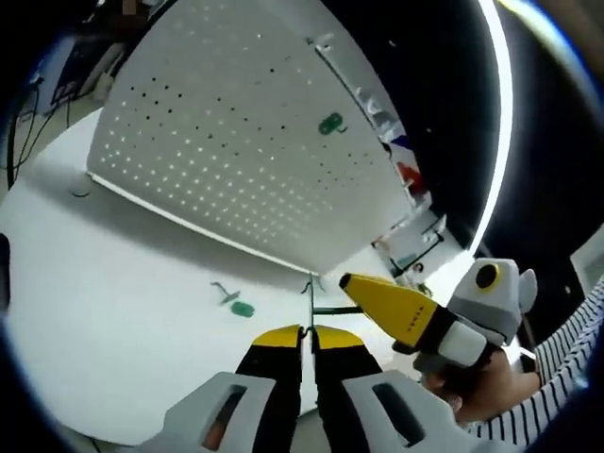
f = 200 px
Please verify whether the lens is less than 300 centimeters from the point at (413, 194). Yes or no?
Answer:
no
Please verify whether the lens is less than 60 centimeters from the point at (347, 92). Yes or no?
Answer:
yes
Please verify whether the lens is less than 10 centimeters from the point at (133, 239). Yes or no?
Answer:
no
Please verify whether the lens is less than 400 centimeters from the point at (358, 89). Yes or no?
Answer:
yes
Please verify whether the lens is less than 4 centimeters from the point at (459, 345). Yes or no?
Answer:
no
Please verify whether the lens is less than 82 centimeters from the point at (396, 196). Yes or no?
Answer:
yes
